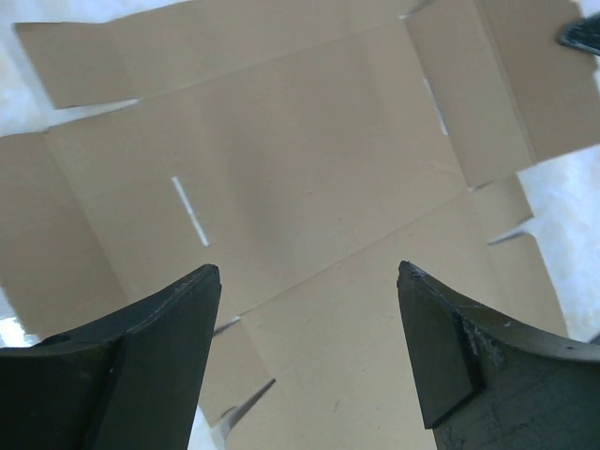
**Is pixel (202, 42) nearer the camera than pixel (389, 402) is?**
yes

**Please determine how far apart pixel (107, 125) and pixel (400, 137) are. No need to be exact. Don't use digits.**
twenty-five centimetres

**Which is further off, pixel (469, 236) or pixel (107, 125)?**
pixel (469, 236)

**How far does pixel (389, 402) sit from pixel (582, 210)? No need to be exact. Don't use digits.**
thirty-two centimetres

